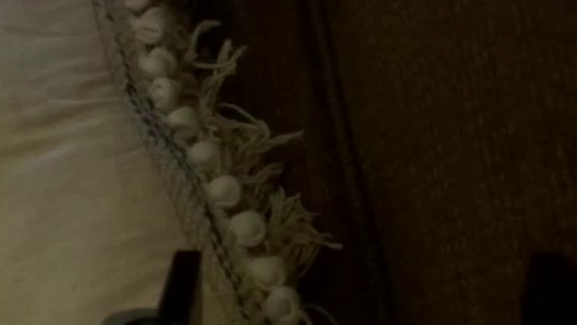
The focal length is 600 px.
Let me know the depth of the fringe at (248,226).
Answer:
About 231 millimeters.
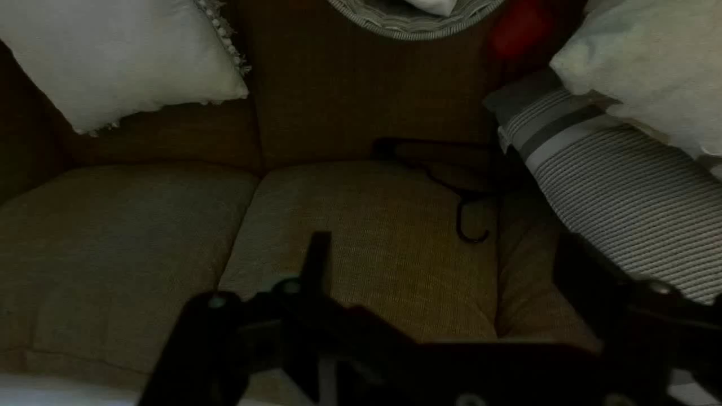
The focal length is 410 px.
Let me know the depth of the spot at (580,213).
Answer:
About 593 millimeters.
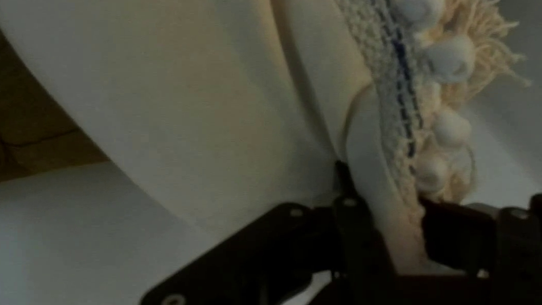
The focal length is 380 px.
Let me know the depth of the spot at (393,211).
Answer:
About 127 millimeters.
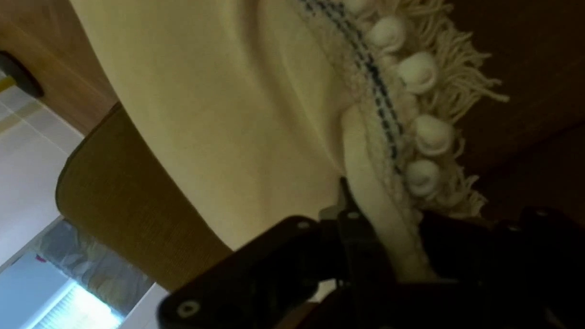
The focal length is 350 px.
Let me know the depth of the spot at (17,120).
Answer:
About 2686 millimeters.
